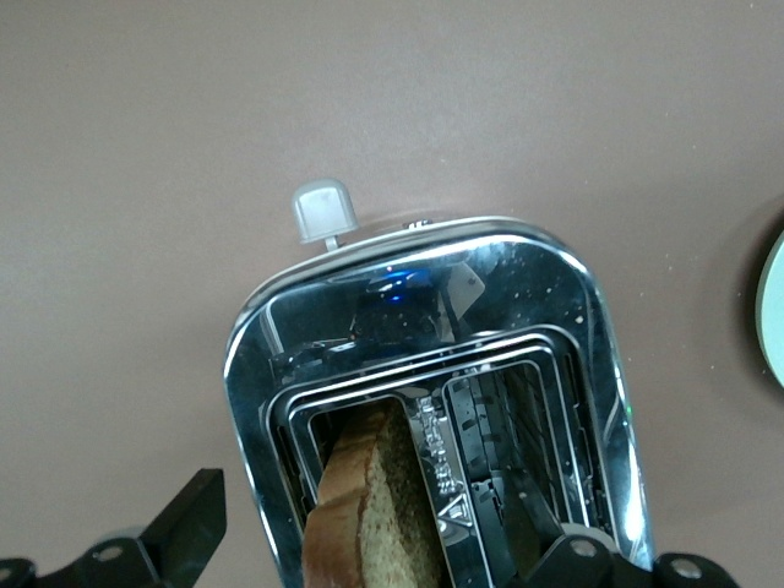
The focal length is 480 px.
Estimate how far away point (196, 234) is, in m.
0.344
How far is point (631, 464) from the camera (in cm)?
18.8
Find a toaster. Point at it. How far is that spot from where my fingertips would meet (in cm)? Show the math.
Where the fingertips would meet: at (366, 478), depth ≈ 16.4 cm
Toaster: at (472, 321), depth ≈ 16.9 cm
Ahead = object depth - fingertip depth = 16.9 - 16.4 = 0.5 cm
Right of the fingertips ≈ 3.7 cm
Down from the fingertips ≈ -5.4 cm
Total distance = √(ahead² + right² + down²) = √(0.5² + 3.7² + (-5.4)²) = 6.6 cm
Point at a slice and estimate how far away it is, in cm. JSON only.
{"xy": [371, 538], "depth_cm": 16.1}
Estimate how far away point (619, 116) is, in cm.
33.4
